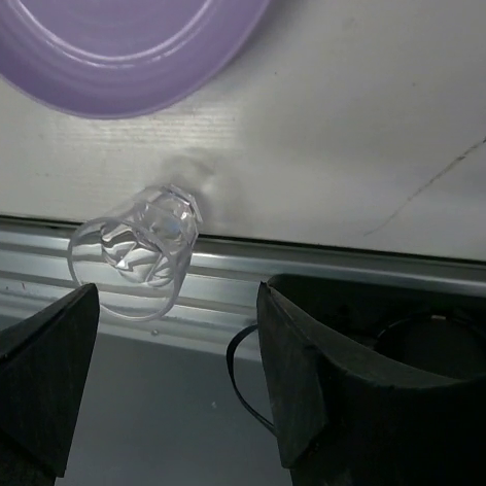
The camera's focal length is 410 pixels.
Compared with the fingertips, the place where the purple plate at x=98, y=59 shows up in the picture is higher.
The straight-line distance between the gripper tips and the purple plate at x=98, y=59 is 0.153 metres.
